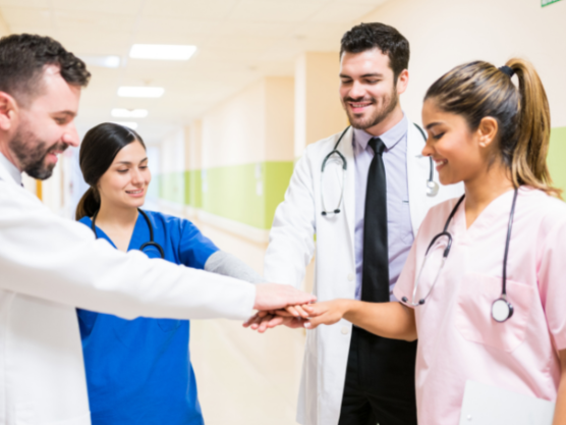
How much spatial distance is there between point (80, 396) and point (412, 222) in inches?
42.3

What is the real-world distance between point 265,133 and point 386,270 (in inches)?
212

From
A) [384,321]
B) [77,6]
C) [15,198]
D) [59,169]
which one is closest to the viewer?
[15,198]

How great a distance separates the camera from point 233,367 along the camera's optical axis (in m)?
4.14

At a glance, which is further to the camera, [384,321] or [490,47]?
[490,47]

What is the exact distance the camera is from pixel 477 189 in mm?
1279

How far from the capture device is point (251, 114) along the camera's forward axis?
7.55 m

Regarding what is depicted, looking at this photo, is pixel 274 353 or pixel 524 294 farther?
pixel 274 353

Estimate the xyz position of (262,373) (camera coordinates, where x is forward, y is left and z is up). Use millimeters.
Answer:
(4036, 153, -1175)

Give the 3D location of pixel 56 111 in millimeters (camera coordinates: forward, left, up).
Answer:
(1115, 464, 206)

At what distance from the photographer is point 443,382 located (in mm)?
1228

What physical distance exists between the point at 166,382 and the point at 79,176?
21138 millimetres

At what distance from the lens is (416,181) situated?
1763mm

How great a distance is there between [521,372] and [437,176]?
0.77 meters

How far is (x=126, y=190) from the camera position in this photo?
1.59 metres

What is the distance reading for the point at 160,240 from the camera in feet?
5.31

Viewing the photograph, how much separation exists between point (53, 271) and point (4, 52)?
45 cm

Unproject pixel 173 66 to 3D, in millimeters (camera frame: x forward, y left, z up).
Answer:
(6259, 1248, 1659)

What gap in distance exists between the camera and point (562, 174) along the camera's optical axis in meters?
2.52

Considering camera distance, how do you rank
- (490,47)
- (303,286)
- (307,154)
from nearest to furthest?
(307,154) → (490,47) → (303,286)

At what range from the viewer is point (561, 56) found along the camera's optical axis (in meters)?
2.49

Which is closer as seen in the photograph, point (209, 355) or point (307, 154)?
point (307, 154)

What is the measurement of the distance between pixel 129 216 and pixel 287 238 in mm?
516
